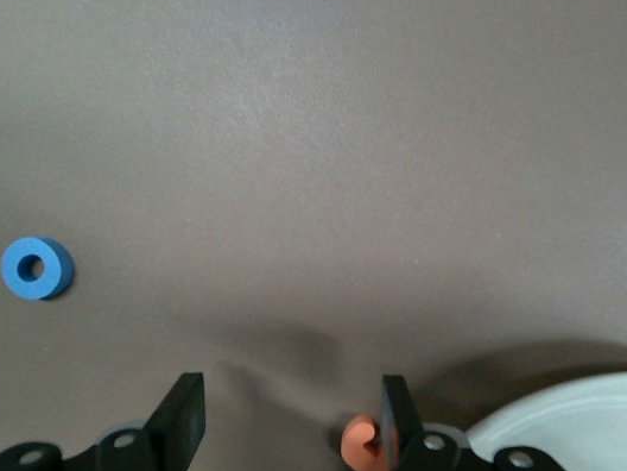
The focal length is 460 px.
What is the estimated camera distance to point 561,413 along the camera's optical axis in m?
0.169

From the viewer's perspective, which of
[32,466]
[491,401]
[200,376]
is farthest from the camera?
[491,401]

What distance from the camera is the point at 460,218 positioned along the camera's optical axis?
0.582ft

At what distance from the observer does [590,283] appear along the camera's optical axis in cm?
17.4

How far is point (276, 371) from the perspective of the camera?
7.35 inches

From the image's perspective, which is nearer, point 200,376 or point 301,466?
point 200,376

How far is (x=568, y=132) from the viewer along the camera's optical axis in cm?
17.2

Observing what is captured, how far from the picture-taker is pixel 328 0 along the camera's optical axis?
176 millimetres

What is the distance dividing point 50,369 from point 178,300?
0.208 feet

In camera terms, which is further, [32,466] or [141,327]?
[141,327]

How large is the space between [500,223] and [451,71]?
6.1 centimetres

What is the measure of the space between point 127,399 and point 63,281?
55 mm

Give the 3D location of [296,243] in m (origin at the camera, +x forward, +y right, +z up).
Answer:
(0.183, -0.007, -0.003)

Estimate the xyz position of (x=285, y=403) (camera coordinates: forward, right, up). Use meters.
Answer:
(0.187, -0.011, -0.068)

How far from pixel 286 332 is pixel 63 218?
103 millimetres

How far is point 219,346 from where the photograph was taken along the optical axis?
18.8 cm

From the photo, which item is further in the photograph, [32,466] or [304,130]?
[304,130]

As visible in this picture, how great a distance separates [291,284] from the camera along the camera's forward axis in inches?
7.25

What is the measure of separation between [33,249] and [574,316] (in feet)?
0.702

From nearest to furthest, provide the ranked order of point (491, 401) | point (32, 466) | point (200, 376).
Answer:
point (32, 466), point (200, 376), point (491, 401)

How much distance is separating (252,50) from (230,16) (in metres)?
0.016

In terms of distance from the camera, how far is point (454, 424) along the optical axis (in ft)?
0.595

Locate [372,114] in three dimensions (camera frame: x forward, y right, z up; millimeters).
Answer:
(178, 23, 47)
